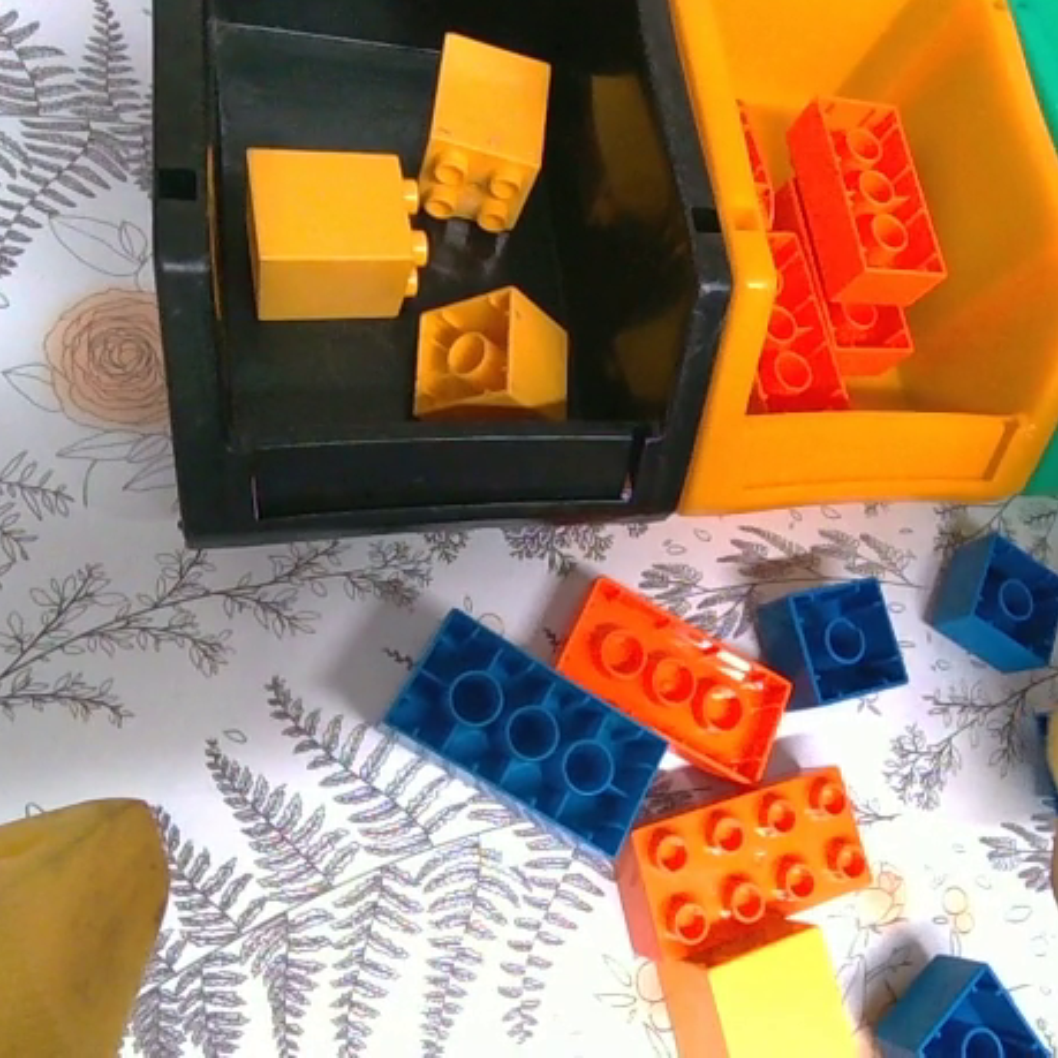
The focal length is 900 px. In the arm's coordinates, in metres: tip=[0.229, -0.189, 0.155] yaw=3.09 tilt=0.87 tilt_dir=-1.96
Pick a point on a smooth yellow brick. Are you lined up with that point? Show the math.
Smooth yellow brick: pixel (494, 353)
Where the gripper would land, going straight down: (396, 841)
Gap right in the image: about 0.014 m
Gap up in the image: about 0.121 m
Image right, in the arm's axes = (cos(yaw), sin(yaw)) = (cos(3.09), sin(3.09)) = (-0.999, 0.052)
Image up, in the arm's axes = (-sin(yaw), cos(yaw)) = (-0.052, -0.999)
Move = gap right * image right + gap up * image up = 0.014 * (-0.999, 0.052) + 0.121 * (-0.052, -0.999) = (-0.020, -0.120) m
New position = tip + move = (0.229, -0.189) + (-0.020, -0.120) = (0.209, -0.309) m
Length of the move = sqrt((-0.020)^2 + (-0.120)^2) = 0.122 m
Lined up (within 0.02 m)? 0.122 >= 0.02, so no
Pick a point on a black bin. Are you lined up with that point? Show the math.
Black bin: pixel (284, 49)
Where the gripper would land, going straight down: (396, 841)
Gap right in the image: about -0.050 m
Gap up in the image: about 0.227 m
Image right, in the arm's axes = (cos(yaw), sin(yaw)) = (cos(3.09), sin(3.09)) = (-0.999, 0.052)
Image up, in the arm's axes = (-sin(yaw), cos(yaw)) = (-0.052, -0.999)
Move = gap right * image right + gap up * image up = -0.050 * (-0.999, 0.052) + 0.227 * (-0.052, -0.999) = (0.038, -0.229) m
New position = tip + move = (0.229, -0.189) + (0.038, -0.229) = (0.267, -0.418) m
Length of the move = sqrt(0.038^2 + (-0.229)^2) = 0.232 m
Lined up (within 0.02 m)? 0.232 >= 0.02, so no
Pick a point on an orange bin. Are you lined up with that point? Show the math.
Orange bin: pixel (909, 31)
Where the gripper would land, going straight down: (396, 841)
Gap right in the image: about 0.146 m
Gap up in the image: about 0.253 m
Image right, in the arm's axes = (cos(yaw), sin(yaw)) = (cos(3.09), sin(3.09)) = (-0.999, 0.052)
Image up, in the arm's axes = (-sin(yaw), cos(yaw)) = (-0.052, -0.999)
Move = gap right * image right + gap up * image up = 0.146 * (-0.999, 0.052) + 0.253 * (-0.052, -0.999) = (-0.159, -0.245) m
New position = tip + move = (0.229, -0.189) + (-0.159, -0.245) = (0.070, -0.434) m
Length of the move = sqrt((-0.159)^2 + (-0.245)^2) = 0.292 m
Lined up (within 0.02 m)? 0.292 >= 0.02, so no
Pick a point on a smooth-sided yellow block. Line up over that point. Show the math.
Smooth-sided yellow block: pixel (339, 252)
Where the gripper would land, going straight down: (396, 841)
Gap right in the image: about -0.028 m
Gap up in the image: about 0.137 m
Image right, in the arm's axes = (cos(yaw), sin(yaw)) = (cos(3.09), sin(3.09)) = (-0.999, 0.052)
Image up, in the arm's axes = (-sin(yaw), cos(yaw)) = (-0.052, -0.999)
Move = gap right * image right + gap up * image up = -0.028 * (-0.999, 0.052) + 0.137 * (-0.052, -0.999) = (0.021, -0.138) m
New position = tip + move = (0.229, -0.189) + (0.021, -0.138) = (0.250, -0.327) m
Length of the move = sqrt(0.021^2 + (-0.138)^2) = 0.140 m
Lined up before the move (within 0.02 m)? 0.140 >= 0.02, so no
